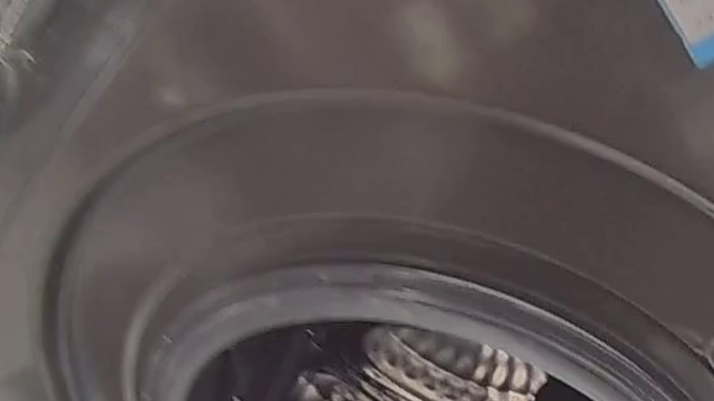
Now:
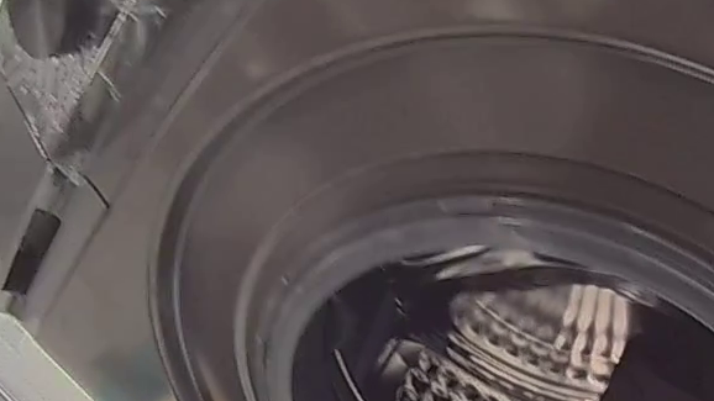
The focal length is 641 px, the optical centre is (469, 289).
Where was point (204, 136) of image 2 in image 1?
[79, 189]
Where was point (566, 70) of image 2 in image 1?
[448, 142]
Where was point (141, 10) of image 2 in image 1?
[10, 54]
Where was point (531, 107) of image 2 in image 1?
[413, 178]
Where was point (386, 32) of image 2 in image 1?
[257, 93]
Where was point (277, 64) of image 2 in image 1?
[148, 120]
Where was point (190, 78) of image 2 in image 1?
[62, 129]
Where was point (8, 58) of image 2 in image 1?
out of view
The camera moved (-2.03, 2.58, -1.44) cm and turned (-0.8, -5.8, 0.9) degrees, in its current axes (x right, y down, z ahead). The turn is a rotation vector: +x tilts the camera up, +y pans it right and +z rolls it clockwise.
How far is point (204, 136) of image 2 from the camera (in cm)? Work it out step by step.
Same point in image 1: (79, 189)
Lens distortion: too large to triangulate
Depth by eye ≈ 27.3 cm
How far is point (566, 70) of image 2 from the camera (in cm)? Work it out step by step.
Same point in image 1: (448, 142)
Lens distortion: too large to triangulate
Depth by eye ≈ 21.2 cm
